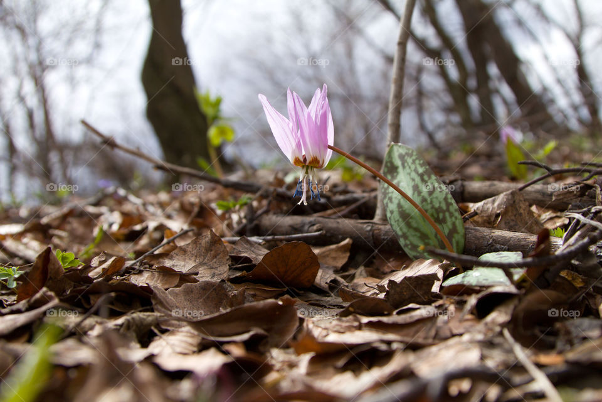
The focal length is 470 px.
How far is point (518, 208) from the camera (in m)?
0.286
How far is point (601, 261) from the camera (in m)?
0.217
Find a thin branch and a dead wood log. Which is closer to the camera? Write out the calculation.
Thin branch: pixel (181, 169), depth: about 41.9 cm
Dead wood log: pixel (385, 234), depth: about 29.9 cm
Compare the depths: 29.9 < 41.9
Answer: dead wood log
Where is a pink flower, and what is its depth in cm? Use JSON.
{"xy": [303, 136], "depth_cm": 24.1}
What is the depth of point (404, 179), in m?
0.283
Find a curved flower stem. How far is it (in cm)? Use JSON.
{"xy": [399, 191], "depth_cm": 24.4}
